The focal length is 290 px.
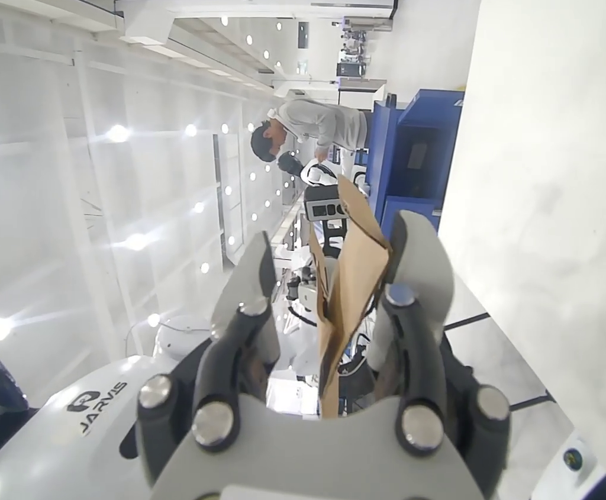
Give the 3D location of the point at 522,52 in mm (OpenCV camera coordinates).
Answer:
(349, -311, 394)

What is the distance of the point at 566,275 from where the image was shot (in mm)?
310

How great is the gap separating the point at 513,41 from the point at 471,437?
61.6 cm

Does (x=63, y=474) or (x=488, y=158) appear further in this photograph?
(x=488, y=158)

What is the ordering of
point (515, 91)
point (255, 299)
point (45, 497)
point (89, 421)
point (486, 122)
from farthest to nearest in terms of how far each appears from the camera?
point (486, 122), point (515, 91), point (89, 421), point (45, 497), point (255, 299)

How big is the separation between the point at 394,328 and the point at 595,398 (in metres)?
0.344

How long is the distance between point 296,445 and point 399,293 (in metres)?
0.051

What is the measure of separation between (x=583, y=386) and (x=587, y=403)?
17 millimetres

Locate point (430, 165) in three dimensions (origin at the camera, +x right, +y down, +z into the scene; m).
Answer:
(0.581, -0.378, 1.205)

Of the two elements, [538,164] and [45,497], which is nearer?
[45,497]

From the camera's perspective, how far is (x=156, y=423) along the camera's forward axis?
0.067 m

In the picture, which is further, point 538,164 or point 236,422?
point 538,164

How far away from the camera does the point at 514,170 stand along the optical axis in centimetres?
41.4

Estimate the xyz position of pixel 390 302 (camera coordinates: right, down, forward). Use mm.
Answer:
(28, 16, 87)

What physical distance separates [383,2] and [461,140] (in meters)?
5.590

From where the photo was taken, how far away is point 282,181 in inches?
273.75

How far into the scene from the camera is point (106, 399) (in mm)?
338

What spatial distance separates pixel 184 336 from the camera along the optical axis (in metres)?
0.564

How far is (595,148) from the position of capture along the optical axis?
271mm

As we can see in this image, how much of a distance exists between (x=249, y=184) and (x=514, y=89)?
22.370 ft

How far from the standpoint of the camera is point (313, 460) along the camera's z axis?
2.26 inches

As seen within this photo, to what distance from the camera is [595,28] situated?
26.1 cm

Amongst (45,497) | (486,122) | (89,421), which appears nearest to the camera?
(45,497)
